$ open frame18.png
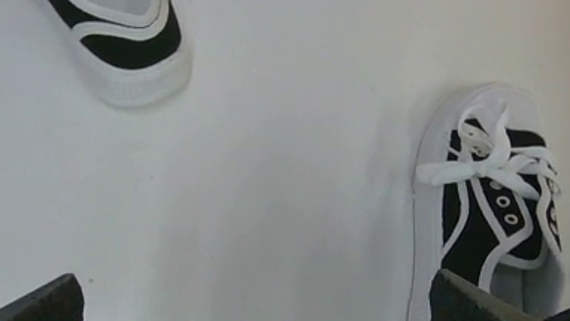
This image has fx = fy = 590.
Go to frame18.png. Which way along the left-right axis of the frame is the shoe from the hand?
Right.
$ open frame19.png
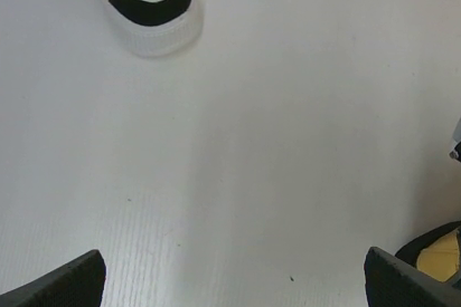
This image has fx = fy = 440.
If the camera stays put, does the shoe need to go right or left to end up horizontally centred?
Right.
